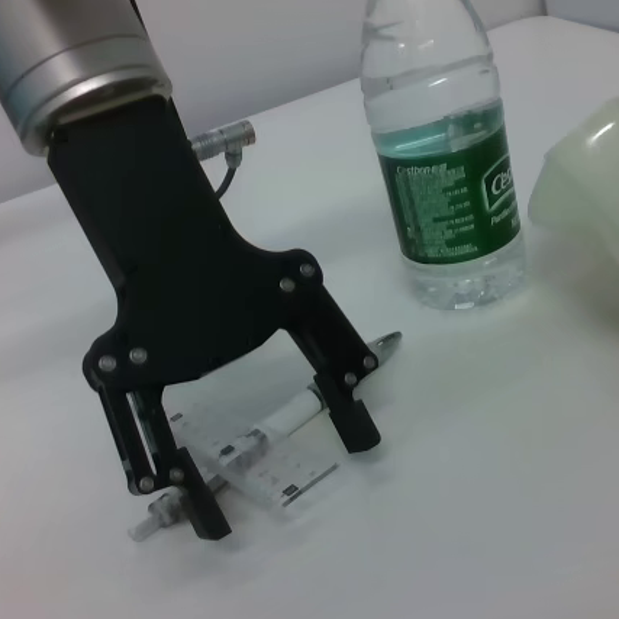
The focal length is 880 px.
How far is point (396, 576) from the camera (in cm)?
29.6
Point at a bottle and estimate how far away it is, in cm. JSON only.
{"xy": [445, 145], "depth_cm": 37.9}
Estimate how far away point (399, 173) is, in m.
0.394
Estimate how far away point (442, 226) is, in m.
0.398
